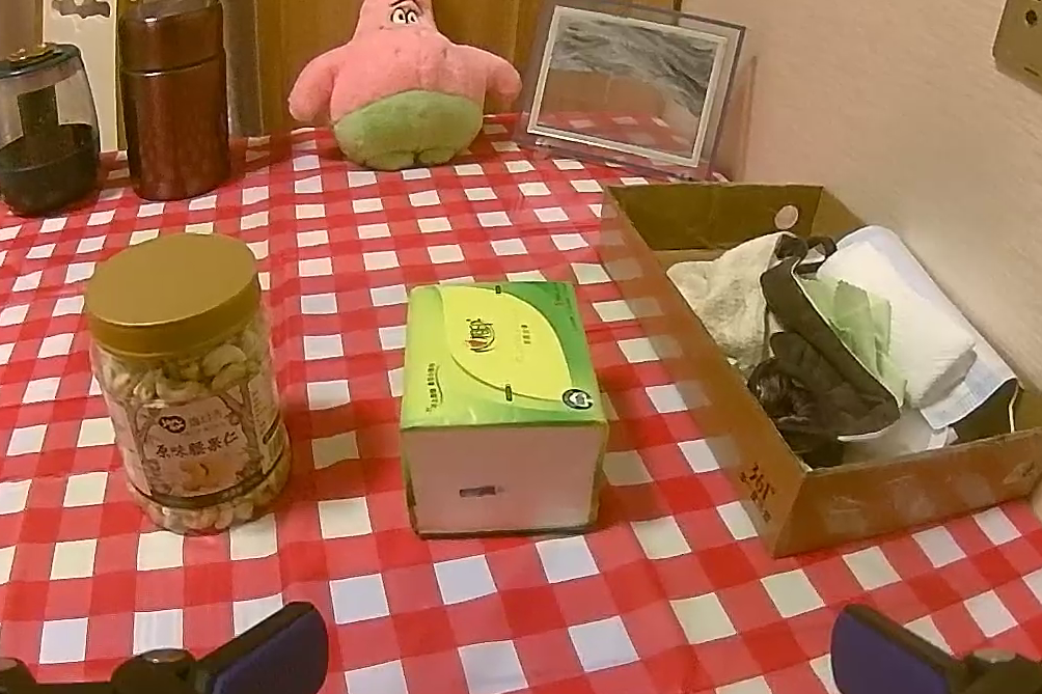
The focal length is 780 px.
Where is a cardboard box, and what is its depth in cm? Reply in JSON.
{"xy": [499, 414], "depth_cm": 35.0}
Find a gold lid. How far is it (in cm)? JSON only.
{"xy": [176, 292], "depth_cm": 32.5}
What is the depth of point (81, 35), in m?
1.011
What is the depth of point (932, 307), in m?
0.466
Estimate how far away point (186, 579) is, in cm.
35.8
